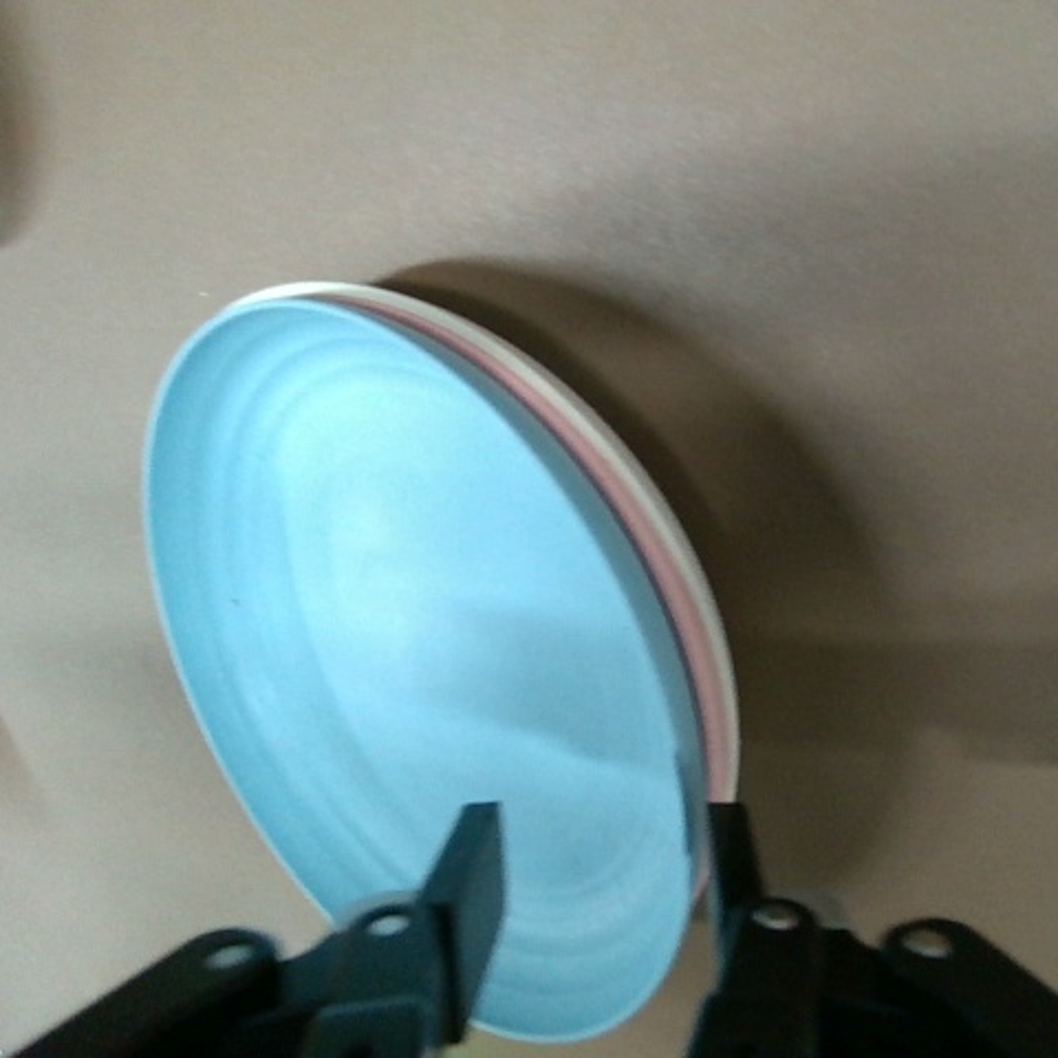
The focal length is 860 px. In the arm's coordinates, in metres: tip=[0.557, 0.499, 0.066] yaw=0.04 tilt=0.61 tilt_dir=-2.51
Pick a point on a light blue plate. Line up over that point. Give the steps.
Light blue plate: pixel (417, 627)
Spot straight below the gripper: (738, 678)
Gap right in the picture ≈ -0.087 m
Gap up in the picture ≈ -0.001 m
Picture right, in the arm's axes = (cos(yaw), sin(yaw)) = (cos(0.04), sin(0.04)) = (0.999, 0.040)
Picture up, in the arm's axes = (-sin(yaw), cos(yaw)) = (-0.040, 0.999)
Move = gap right × picture right + gap up × picture up = -0.087 × (0.999, 0.040) + (-0.001) × (-0.040, 0.999) = (-0.087, -0.004) m
Target = tip + move = (0.557, 0.499) + (-0.087, -0.004) = (0.470, 0.495) m
Length of the move = √((-0.087)² + (-0.004)²) = 0.087 m
Lined up to begin with (within 0.02 m)? 0.087 ≥ 0.02, so no
